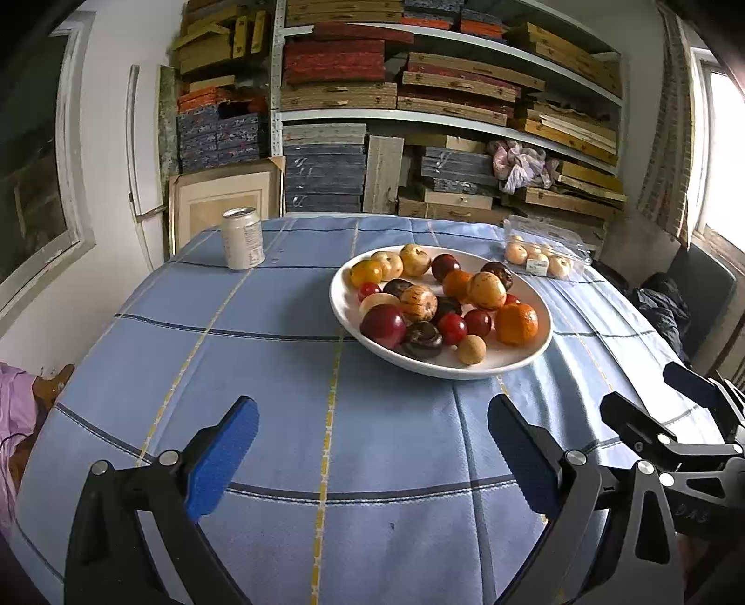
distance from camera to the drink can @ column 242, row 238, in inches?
15.0 inches
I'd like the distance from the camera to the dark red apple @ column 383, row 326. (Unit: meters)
0.241 meters
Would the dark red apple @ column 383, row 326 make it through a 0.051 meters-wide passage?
Yes
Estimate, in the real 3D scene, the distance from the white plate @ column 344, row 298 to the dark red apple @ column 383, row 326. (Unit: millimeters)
88 millimeters
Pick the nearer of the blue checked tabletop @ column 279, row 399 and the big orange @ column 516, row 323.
The blue checked tabletop
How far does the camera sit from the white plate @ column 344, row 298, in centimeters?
31.3 centimeters
